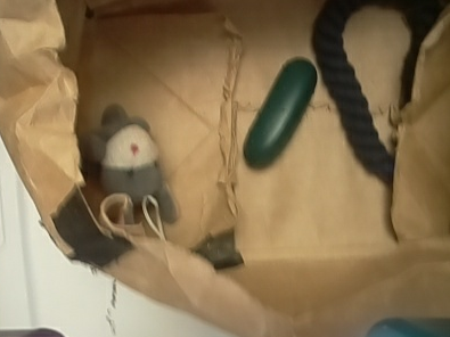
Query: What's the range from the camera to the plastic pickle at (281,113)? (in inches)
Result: 8.8 inches
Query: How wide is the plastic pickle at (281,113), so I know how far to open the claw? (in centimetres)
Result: 2.6 centimetres
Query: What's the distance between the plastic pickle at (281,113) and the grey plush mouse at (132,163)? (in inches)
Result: 3.7 inches
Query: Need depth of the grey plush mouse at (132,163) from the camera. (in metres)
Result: 0.200 metres
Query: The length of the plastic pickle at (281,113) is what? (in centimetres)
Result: 7.4 centimetres
